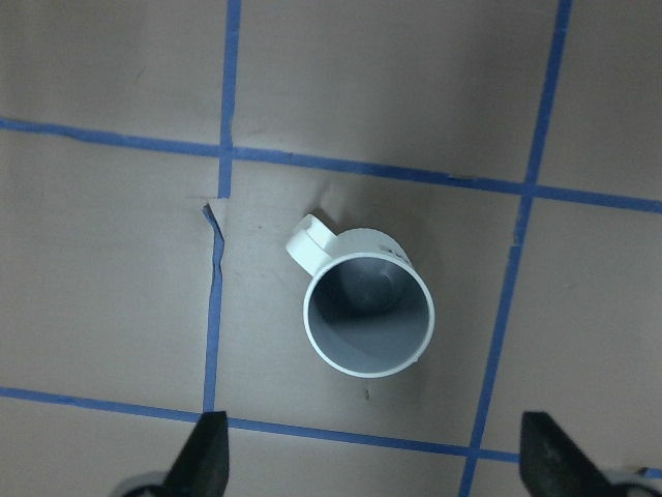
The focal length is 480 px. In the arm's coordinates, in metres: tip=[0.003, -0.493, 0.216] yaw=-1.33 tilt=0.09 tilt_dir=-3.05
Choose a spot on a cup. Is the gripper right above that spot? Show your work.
Cup: at (368, 305)
Going straight down, the gripper lands at: (354, 263)
Offset right in the picture ≈ 0.011 m
Offset up in the picture ≈ -0.037 m
Picture right, in the arm's axes = (cos(yaw), sin(yaw)) = (cos(-1.33), sin(-1.33)) = (0.238, -0.971)
Picture up, in the arm's axes = (-sin(yaw), cos(yaw)) = (0.971, 0.238)
Move = offset right × picture right + offset up × picture up = 0.011 × (0.238, -0.971) + (-0.037) × (0.971, 0.238) = (-0.033, -0.019) m
Goal = tip + move = (0.003, -0.493) + (-0.033, -0.019) = (-0.030, -0.512) m
Distance to move = √((-0.033)² + (-0.019)²) = 0.038 m
Lined up (within 0.02 m)? 0.038 ≥ 0.02, so no
